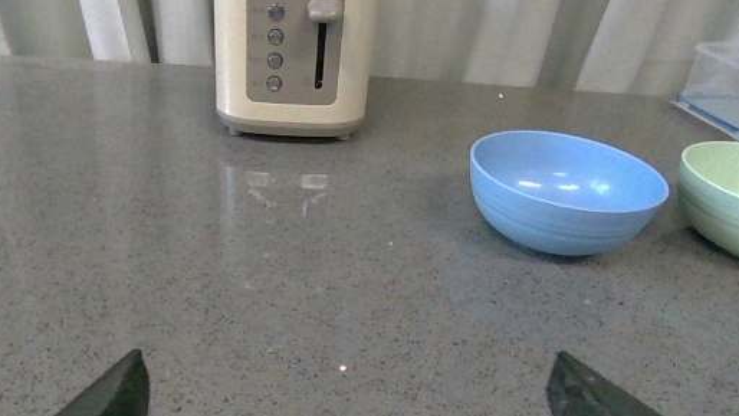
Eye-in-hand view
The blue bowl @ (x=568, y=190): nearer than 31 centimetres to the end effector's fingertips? No.
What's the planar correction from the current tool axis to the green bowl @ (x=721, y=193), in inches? Right: 11.6 inches, then down: 3.7 inches.
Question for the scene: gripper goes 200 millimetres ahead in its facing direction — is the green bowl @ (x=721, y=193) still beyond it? Yes.
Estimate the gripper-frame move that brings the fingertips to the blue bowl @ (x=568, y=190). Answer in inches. Right: 8.9 inches, then down: 4.9 inches, then forward: 14.1 inches.
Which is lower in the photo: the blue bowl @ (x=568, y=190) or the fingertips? The fingertips.
